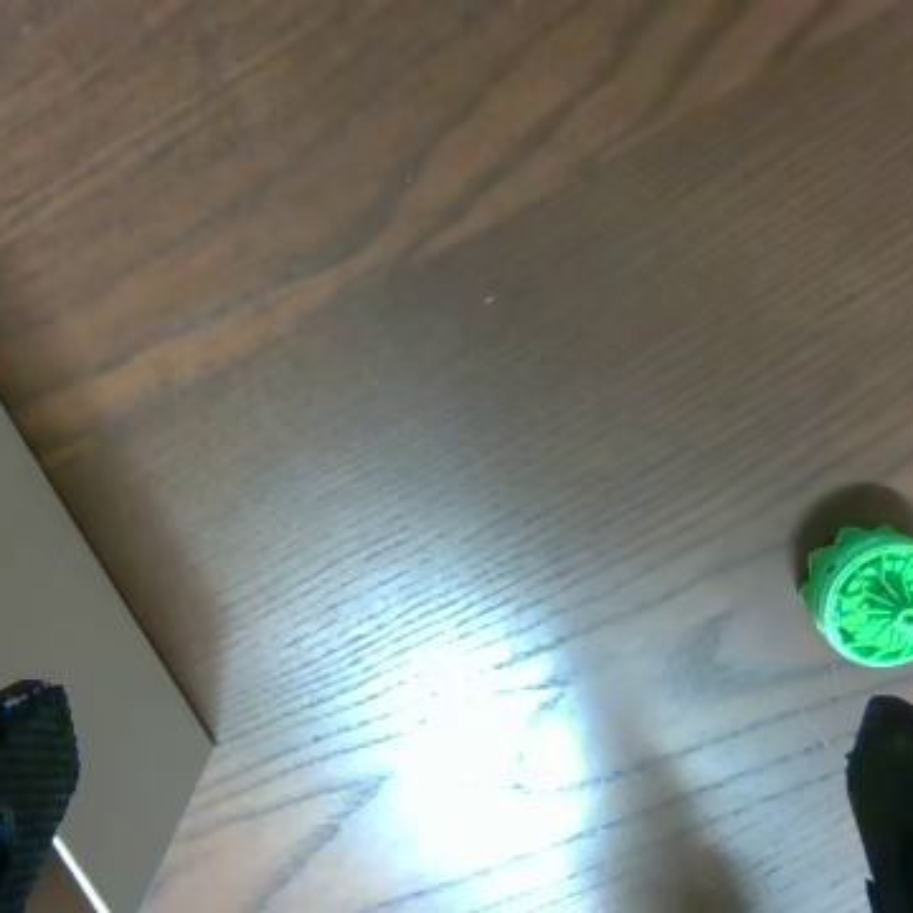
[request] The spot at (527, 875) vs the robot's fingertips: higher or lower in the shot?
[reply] In the shot, the spot at (527, 875) appears lower than the robot's fingertips.
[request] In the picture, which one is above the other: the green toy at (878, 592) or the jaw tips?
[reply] The green toy at (878, 592) appears above the jaw tips in the picture.
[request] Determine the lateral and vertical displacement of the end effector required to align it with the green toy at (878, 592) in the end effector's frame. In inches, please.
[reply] It's 6in to the right and 4in down.
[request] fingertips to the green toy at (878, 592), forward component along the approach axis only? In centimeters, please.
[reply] Close to 19cm.
